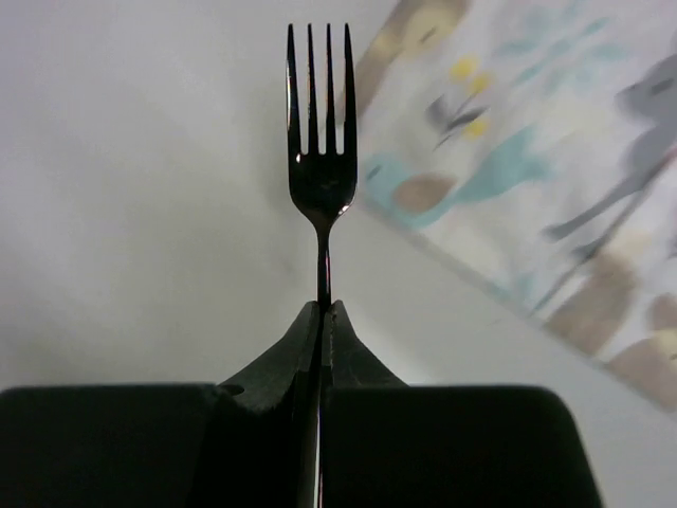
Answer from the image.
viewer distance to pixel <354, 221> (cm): 18.8
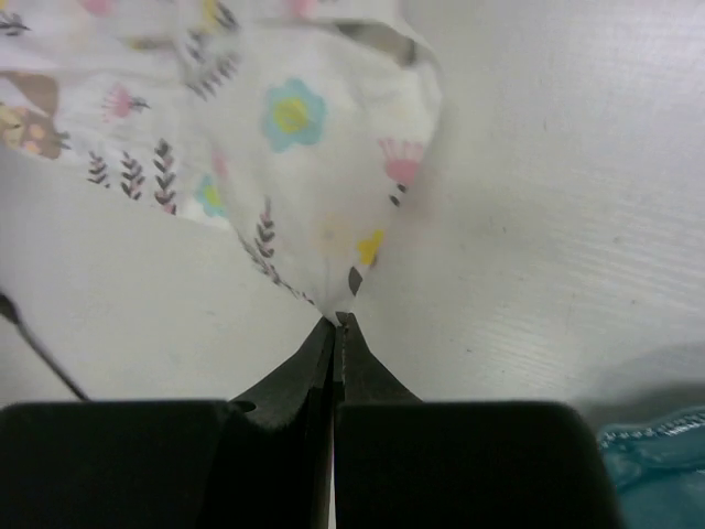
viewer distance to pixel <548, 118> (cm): 18.8
